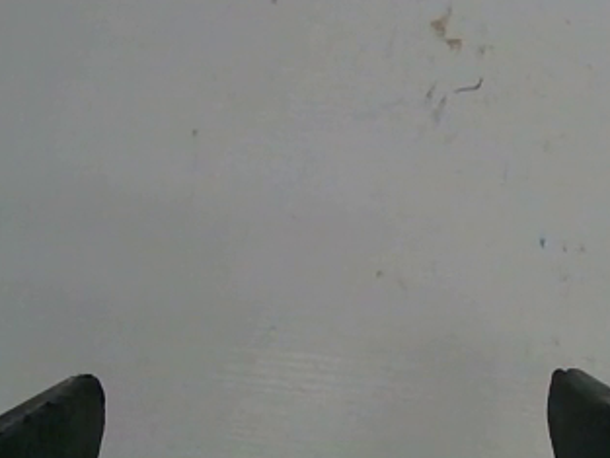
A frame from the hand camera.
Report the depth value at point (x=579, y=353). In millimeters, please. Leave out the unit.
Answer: 326
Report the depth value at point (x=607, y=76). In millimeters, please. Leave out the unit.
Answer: 374
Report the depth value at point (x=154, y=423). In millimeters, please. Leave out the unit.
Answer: 347
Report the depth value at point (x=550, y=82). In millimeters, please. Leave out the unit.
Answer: 379
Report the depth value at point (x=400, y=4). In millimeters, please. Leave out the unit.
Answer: 411
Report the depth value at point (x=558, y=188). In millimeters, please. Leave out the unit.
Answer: 357
